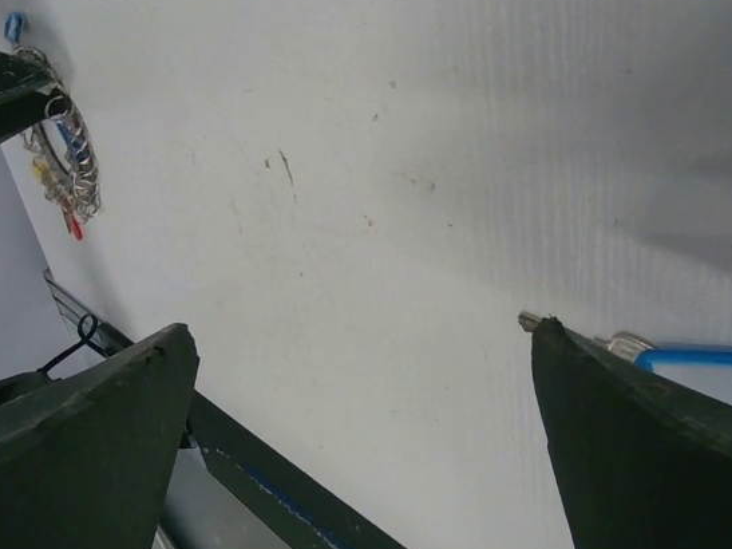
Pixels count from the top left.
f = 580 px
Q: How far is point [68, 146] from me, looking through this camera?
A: about 50 centimeters
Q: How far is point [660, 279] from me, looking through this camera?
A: about 16 centimeters
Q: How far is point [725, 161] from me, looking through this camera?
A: about 14 centimeters
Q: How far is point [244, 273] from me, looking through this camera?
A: about 36 centimeters
